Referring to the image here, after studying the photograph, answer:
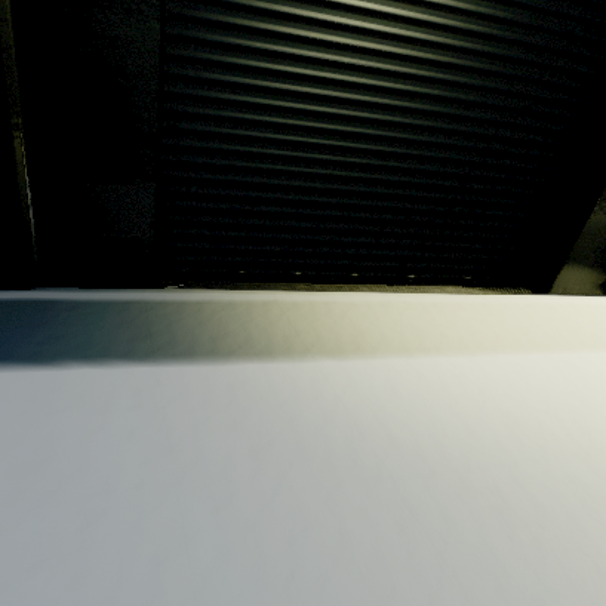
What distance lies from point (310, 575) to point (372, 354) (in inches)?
87.3

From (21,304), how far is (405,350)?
328 cm

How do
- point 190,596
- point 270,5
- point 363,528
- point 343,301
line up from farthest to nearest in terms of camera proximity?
point 343,301, point 270,5, point 363,528, point 190,596

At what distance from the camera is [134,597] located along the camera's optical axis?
1.81m

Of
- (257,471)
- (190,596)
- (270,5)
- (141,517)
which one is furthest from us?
(270,5)

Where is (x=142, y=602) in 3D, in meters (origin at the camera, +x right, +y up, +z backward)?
(-0.67, -1.26, -1.80)

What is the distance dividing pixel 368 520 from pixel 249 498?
64cm

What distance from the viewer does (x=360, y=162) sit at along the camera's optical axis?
5109 millimetres

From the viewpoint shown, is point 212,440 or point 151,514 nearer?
point 151,514

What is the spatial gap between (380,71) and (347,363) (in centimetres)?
276

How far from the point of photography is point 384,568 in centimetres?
224

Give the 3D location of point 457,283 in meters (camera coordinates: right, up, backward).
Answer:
(1.91, 0.20, -6.35)

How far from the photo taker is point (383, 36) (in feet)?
15.2

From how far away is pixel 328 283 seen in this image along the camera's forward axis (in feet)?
18.5

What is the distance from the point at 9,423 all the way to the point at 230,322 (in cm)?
197

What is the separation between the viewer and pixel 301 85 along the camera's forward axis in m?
4.55

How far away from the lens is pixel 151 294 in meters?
4.27

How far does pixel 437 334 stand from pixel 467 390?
0.91m

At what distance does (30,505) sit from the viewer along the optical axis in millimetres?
2081

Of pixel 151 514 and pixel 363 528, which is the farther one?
pixel 363 528

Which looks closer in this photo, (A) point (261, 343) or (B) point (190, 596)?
(B) point (190, 596)

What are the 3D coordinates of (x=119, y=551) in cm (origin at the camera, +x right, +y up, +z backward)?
(-84, -114, -198)

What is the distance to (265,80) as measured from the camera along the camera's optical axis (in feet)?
14.5
